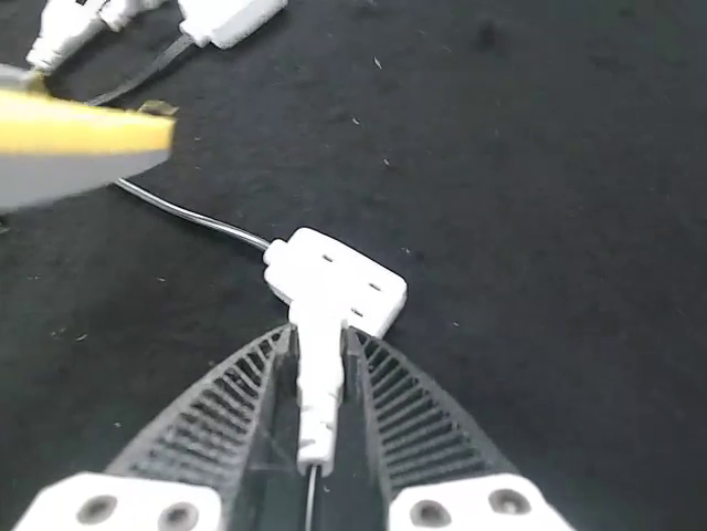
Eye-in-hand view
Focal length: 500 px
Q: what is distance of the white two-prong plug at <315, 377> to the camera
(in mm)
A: About 122 millimetres
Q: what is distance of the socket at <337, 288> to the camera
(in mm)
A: About 184 millimetres
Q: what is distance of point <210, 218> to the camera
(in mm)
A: About 213 millimetres
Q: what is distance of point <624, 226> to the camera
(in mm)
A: About 211 millimetres
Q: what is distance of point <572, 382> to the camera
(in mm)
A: About 188 millimetres
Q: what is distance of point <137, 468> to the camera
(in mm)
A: About 81 millimetres
